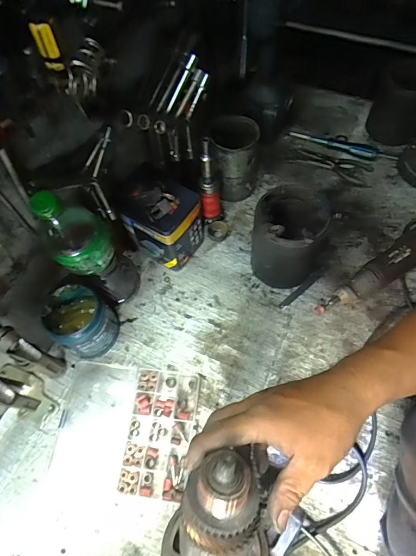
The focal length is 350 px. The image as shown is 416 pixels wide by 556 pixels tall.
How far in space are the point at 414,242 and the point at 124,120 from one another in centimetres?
51.2

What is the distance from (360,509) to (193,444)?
308 millimetres

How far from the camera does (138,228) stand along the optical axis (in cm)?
57.6

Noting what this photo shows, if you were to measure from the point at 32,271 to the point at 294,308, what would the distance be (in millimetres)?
416

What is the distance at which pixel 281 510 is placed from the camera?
0.29 metres

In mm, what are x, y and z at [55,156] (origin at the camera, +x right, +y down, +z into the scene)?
(-189, -150, 433)

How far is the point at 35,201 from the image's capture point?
1.269ft

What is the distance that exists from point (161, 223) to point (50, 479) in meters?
0.41

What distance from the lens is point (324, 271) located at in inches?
25.25

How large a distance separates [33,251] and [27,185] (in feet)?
0.34

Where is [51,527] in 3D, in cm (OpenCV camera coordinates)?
(-21.3, 33.9, 47.6)

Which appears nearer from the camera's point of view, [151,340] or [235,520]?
[235,520]

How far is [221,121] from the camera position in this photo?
24.32 inches

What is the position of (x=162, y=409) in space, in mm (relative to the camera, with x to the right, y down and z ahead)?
(-68, 199, 528)

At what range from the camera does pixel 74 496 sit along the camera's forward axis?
1.609 ft

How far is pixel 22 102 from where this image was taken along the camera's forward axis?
12.87 inches

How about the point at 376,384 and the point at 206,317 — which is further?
the point at 206,317

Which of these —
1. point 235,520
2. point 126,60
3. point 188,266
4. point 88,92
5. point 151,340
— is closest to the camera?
point 235,520

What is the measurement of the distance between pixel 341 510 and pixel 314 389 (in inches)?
10.33

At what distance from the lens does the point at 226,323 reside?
0.60 metres

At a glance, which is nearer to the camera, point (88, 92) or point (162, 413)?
point (88, 92)

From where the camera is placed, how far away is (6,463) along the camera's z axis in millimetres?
517

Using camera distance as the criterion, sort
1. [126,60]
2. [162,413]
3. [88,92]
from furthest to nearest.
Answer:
[162,413], [126,60], [88,92]
